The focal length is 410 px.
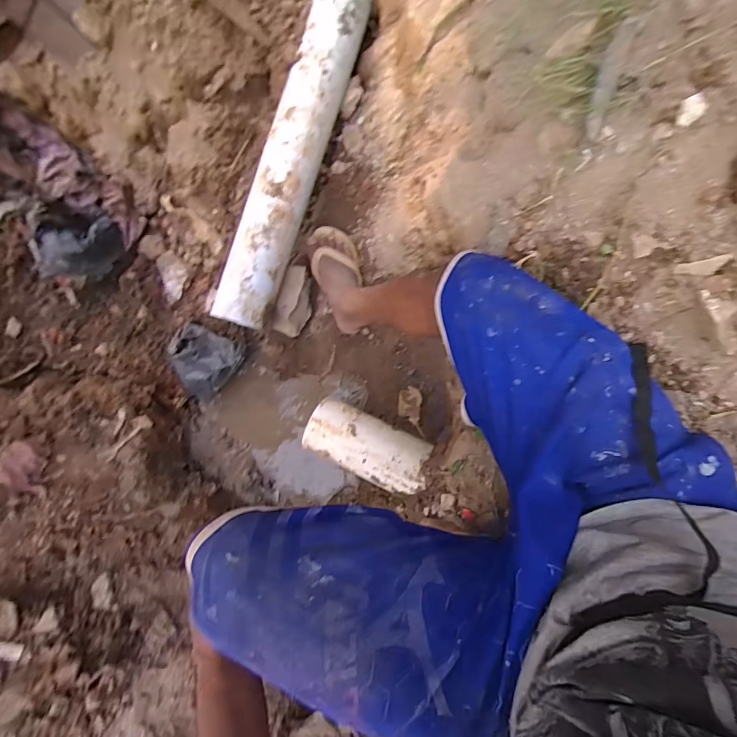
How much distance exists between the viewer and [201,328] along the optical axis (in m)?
0.95

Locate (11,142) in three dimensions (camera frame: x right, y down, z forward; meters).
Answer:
(-0.792, -0.501, 0.911)

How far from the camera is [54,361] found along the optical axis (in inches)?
38.68

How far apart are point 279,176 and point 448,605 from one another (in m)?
0.78

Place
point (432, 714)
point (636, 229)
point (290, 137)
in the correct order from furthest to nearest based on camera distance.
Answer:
1. point (290, 137)
2. point (636, 229)
3. point (432, 714)

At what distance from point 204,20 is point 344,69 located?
27.4 cm

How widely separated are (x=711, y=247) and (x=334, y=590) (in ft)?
1.72

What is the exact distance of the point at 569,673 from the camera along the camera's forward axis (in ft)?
0.99

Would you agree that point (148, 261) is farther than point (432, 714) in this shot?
Yes

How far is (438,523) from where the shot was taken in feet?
2.30

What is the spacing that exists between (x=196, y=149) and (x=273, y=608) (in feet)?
3.12

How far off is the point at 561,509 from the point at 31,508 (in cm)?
84.9

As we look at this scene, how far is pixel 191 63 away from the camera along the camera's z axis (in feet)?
2.63

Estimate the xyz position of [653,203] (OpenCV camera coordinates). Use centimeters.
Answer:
(32.7, -19.0, 47.2)

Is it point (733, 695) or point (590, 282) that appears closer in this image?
point (733, 695)

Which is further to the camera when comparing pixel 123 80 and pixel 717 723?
pixel 123 80

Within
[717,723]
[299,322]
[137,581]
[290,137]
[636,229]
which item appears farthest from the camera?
[299,322]

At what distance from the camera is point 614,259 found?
498 millimetres

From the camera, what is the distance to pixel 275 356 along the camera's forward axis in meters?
0.98

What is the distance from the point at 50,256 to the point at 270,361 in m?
0.52

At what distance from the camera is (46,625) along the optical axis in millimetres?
619

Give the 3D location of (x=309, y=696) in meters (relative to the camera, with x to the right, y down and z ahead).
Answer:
(-0.047, 0.264, 0.330)

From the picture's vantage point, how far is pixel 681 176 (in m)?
0.45
